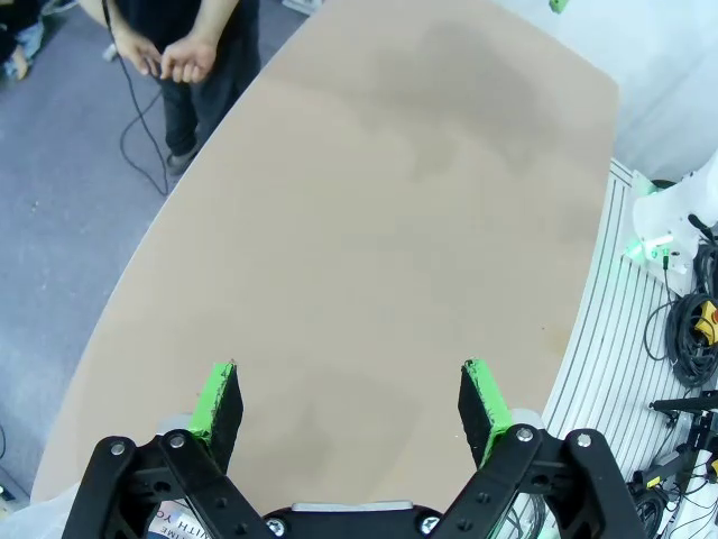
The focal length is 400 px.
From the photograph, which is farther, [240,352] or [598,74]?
[598,74]

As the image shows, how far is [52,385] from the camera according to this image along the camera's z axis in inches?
44.04

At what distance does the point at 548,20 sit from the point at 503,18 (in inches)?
11.78

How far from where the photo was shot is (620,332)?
2.507ft

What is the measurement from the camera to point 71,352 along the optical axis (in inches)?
45.67

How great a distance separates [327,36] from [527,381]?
25.47 inches

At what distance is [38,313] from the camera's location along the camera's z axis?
1.166m

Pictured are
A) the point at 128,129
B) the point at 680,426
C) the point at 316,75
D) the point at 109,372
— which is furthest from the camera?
the point at 128,129

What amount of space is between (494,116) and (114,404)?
719 mm

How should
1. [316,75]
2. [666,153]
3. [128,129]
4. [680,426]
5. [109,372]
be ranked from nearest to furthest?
[109,372] → [316,75] → [680,426] → [666,153] → [128,129]

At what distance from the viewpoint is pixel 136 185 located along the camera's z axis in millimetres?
1337

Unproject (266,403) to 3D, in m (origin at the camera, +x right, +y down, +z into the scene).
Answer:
(-0.123, 0.139, 0.471)

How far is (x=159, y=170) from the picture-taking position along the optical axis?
1.363m

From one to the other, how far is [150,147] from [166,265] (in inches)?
46.56

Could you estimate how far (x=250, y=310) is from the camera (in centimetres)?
49.4

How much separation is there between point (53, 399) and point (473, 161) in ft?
4.954

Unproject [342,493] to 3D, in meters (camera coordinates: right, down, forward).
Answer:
(-0.030, 0.251, 0.457)

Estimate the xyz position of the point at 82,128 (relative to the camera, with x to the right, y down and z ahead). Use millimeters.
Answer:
(-1228, -696, 1351)

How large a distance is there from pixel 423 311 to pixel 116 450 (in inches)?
17.94

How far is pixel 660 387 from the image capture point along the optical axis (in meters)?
0.764

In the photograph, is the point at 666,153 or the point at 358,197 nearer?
the point at 358,197

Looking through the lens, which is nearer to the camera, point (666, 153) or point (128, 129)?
point (666, 153)

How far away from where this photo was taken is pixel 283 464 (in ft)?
1.497
